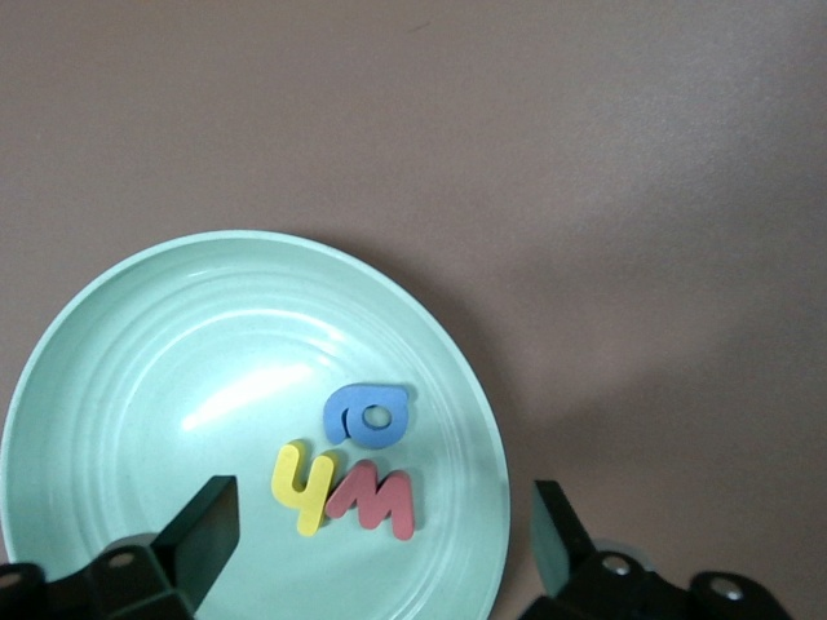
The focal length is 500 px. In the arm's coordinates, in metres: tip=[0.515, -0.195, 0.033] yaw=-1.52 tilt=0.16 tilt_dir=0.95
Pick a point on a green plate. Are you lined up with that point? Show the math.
Green plate: pixel (155, 336)
Where the gripper would land: (400, 476)
Error right in the image: about -0.103 m
Error up in the image: about 0.055 m
Image right, in the arm's axes = (cos(yaw), sin(yaw)) = (cos(-1.52), sin(-1.52)) = (0.051, -0.999)
Image up, in the arm's axes = (-sin(yaw), cos(yaw)) = (0.999, 0.051)
Move = error right * image right + error up * image up = -0.103 * (0.051, -0.999) + 0.055 * (0.999, 0.051) = (0.050, 0.106) m
New position = tip + move = (0.515, -0.195) + (0.050, 0.106) = (0.565, -0.089) m
Distance to move = sqrt(0.050^2 + 0.106^2) = 0.117 m
Lined up (within 0.02 m)? 0.117 >= 0.02, so no
